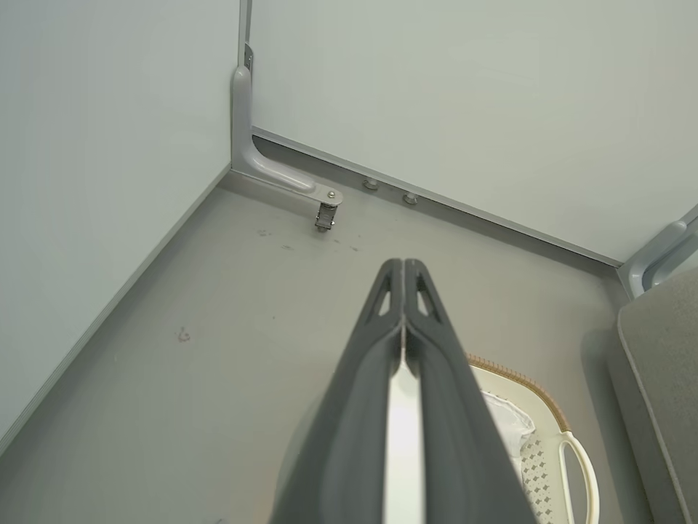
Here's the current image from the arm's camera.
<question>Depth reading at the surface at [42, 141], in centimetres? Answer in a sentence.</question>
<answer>Seen from the camera, the surface at [42, 141] lies at a depth of 27.8 cm.</answer>
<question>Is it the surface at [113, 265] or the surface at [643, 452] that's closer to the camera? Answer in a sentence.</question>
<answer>The surface at [113, 265] and the surface at [643, 452] differ in depth, and the closer of them is the surface at [113, 265].</answer>
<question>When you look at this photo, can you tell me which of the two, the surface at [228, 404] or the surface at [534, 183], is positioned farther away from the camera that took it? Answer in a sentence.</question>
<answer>When the surface at [228, 404] and the surface at [534, 183] are compared by camera distance, the farther is the surface at [534, 183].</answer>
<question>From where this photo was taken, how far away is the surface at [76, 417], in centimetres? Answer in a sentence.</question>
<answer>The z-distance from the camera to the surface at [76, 417] is 44.0 cm.</answer>
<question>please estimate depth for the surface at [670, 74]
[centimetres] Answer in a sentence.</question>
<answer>From where the picture was taken, the surface at [670, 74] is about 49.6 cm away.</answer>
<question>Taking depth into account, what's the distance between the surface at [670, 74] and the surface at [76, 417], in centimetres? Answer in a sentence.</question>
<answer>The distance of the surface at [670, 74] from the surface at [76, 417] is about 98.2 cm.</answer>
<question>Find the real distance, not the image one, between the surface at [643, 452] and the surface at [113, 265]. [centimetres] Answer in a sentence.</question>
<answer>A string stretched from the surface at [643, 452] to the surface at [113, 265] would measure 78.4 cm.</answer>
